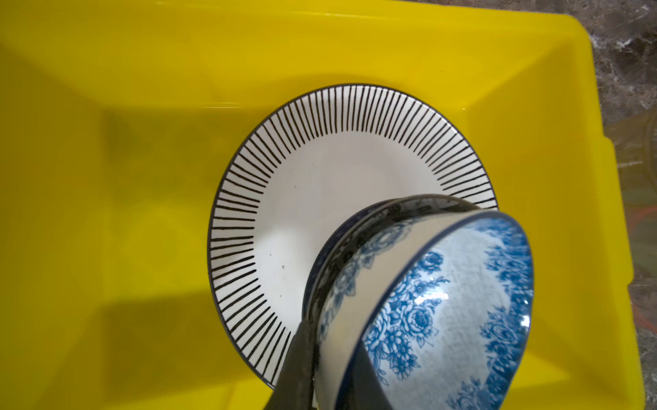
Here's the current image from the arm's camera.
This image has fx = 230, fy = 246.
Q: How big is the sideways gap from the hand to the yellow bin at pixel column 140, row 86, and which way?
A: left by 5.0 inches
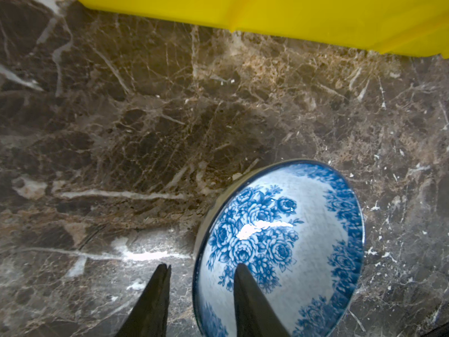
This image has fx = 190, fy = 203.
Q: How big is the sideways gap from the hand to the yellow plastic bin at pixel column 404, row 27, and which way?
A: right by 6.0 inches
